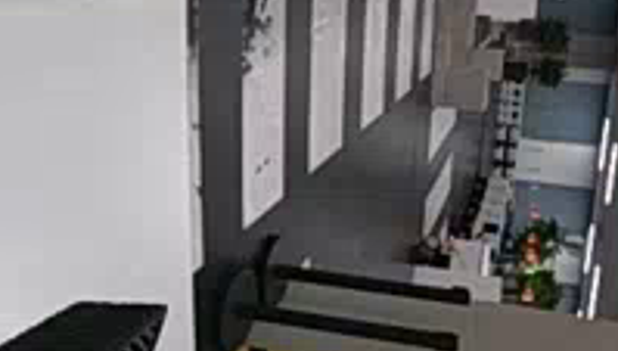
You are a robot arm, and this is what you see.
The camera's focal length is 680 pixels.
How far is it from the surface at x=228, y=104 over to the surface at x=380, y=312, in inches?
Somewhere around 51.4 inches.

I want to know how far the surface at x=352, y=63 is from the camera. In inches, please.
Depth: 152.8 inches.

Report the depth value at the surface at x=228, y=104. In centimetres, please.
Around 246.6 centimetres.

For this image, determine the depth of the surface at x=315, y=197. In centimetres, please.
I'd estimate 355.1 centimetres.

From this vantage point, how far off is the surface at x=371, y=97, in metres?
About 4.393 metres.

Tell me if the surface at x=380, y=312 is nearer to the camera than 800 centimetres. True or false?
true

